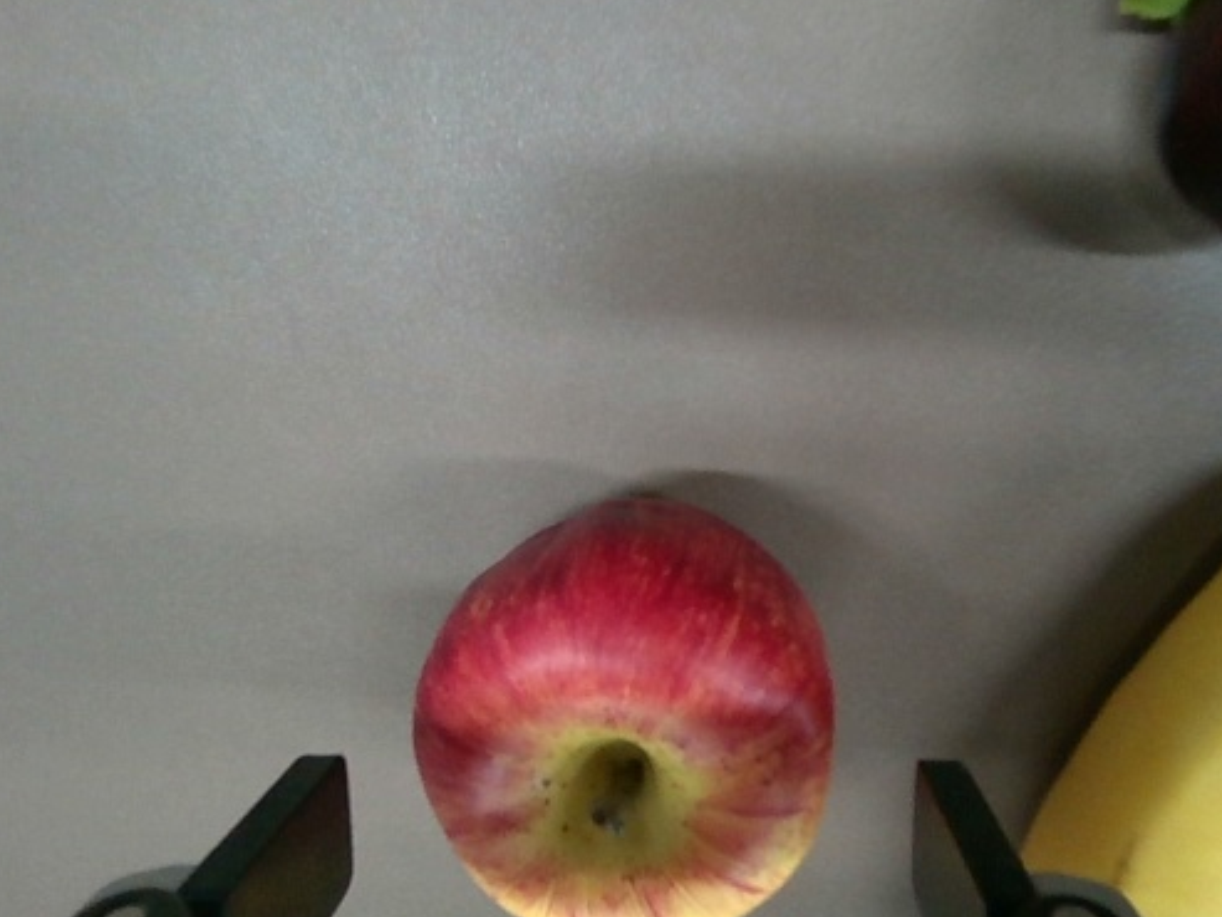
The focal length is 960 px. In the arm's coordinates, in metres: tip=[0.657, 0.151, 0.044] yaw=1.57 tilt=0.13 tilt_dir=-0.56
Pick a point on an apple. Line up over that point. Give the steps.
Apple: at (625, 752)
Spot straight below the gripper: (631, 815)
Error right in the image: about 0.000 m
Error up in the image: about 0.014 m
Image right, in the arm's axes = (cos(yaw), sin(yaw)) = (cos(1.57), sin(1.57)) = (0.001, 1.000)
Image up, in the arm's axes = (-sin(yaw), cos(yaw)) = (-1.000, 0.001)
Move = error right * image right + error up * image up = 0.000 * (0.001, 1.000) + 0.014 * (-1.000, 0.001) = (-0.014, 0.000) m
Target = tip + move = (0.657, 0.151) + (-0.014, 0.000) = (0.643, 0.151) m
Length of the move = sqrt((-0.014)^2 + 0.000^2) = 0.014 m
Already lined up (within 0.02 m)? 0.014 < 0.02, so yes
